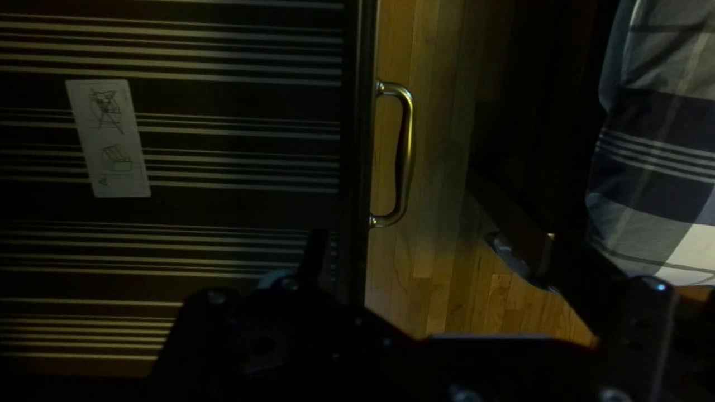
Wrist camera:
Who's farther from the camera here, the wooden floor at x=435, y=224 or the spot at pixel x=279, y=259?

The wooden floor at x=435, y=224

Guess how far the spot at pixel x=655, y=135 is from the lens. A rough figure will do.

About 54 cm

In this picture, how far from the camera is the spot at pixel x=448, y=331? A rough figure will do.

About 139 cm

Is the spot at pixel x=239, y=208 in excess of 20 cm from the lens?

Yes

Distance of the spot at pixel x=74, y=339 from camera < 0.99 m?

Yes

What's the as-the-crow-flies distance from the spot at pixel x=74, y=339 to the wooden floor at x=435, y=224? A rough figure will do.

About 98 cm

